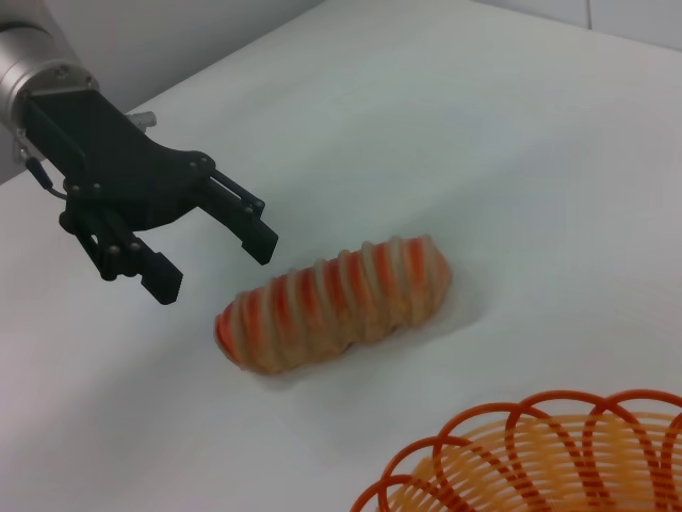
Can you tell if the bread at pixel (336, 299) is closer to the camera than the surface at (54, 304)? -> yes
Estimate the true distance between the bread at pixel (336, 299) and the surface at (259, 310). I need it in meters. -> 0.044 m
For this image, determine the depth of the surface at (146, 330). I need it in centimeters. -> 46.8 cm
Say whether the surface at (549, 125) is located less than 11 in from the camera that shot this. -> no
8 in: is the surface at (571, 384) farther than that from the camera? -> yes
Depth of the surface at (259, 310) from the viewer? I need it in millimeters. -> 369 mm
